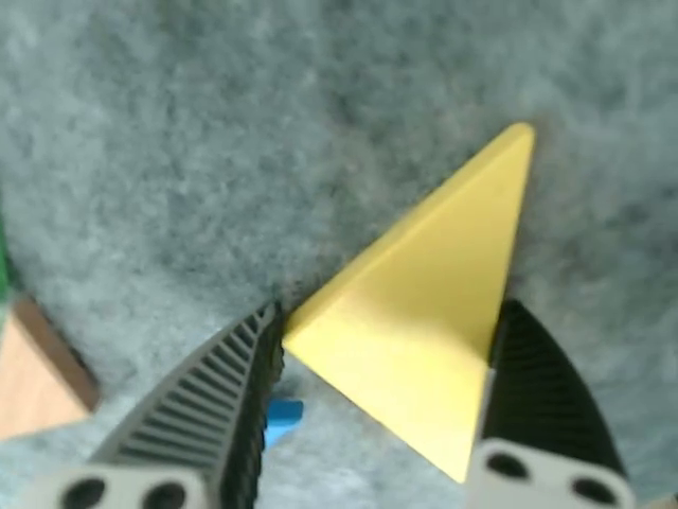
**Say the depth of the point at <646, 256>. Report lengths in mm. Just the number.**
108

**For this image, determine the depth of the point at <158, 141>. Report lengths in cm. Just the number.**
9.2

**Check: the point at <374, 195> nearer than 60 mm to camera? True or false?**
False.

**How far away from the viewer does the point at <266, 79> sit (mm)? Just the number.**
87

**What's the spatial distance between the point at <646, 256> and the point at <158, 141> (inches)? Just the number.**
4.2

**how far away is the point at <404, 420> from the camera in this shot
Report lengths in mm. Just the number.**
117

